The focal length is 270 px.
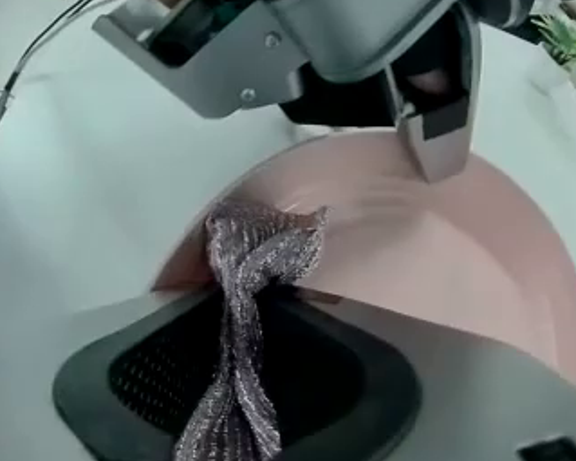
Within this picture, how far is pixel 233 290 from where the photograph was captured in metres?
0.089

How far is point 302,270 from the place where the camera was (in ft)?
0.326

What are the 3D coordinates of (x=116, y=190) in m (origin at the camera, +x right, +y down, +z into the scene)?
(-0.092, -0.017, 0.129)

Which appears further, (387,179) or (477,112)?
(477,112)

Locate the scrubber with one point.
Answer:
(233, 380)

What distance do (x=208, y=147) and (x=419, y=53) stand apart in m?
0.118

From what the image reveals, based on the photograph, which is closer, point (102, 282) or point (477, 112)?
point (102, 282)

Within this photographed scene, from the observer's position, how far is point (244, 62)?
0.267 ft

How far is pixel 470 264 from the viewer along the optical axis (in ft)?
0.522

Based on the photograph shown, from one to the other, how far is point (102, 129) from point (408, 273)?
0.656 ft

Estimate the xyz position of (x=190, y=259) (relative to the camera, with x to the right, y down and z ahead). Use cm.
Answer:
(-3.6, 1.2, 10.0)

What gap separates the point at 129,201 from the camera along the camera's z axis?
0.424ft

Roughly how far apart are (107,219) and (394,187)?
0.158 meters

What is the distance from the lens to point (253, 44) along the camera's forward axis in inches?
3.01

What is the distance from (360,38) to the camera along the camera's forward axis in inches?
2.69

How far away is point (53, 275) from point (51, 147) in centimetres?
8.1

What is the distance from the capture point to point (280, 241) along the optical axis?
0.098 metres

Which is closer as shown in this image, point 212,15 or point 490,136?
point 212,15
